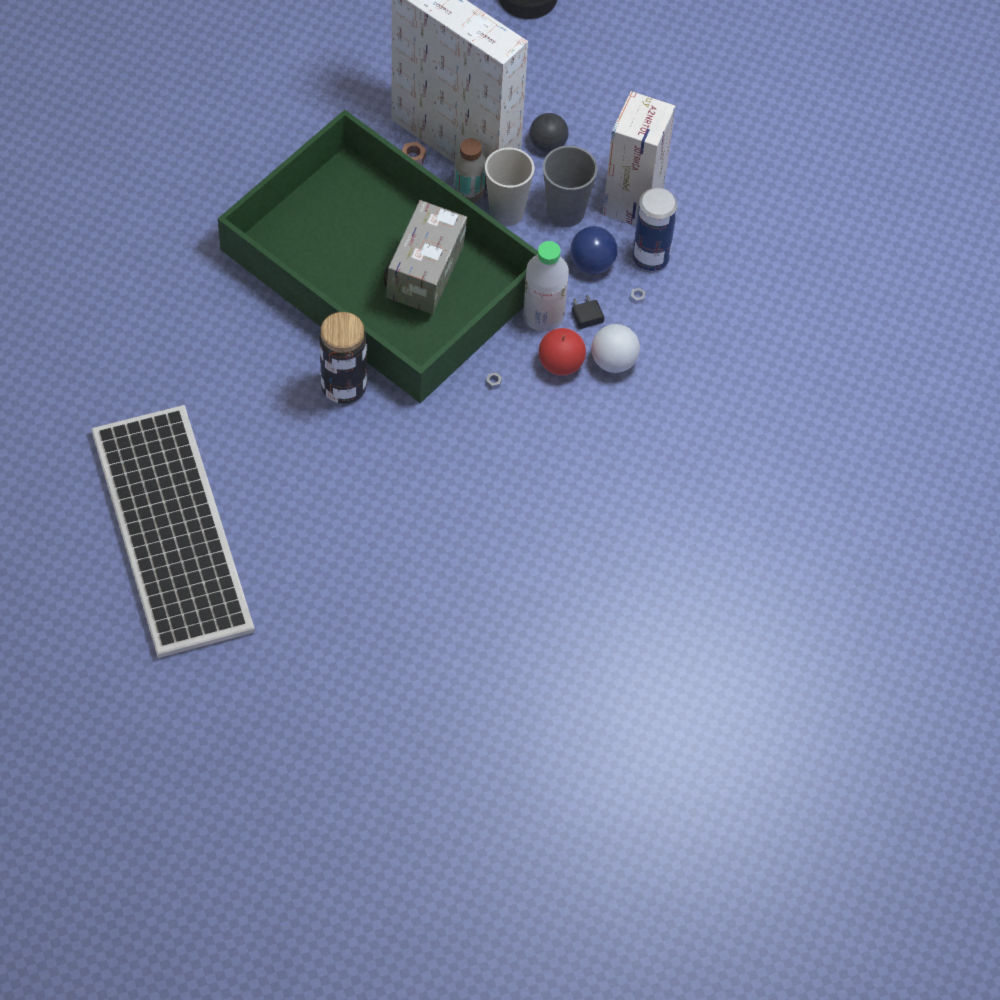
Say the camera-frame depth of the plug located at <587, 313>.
Approximately 3.86 m
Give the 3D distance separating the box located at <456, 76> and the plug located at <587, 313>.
Approximately 0.37 m
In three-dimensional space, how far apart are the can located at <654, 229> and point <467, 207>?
Approximately 0.27 m
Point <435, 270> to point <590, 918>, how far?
Approximately 0.93 m
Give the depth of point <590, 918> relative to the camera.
Approximately 3.43 m
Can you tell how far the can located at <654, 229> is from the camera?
Approximately 3.83 m
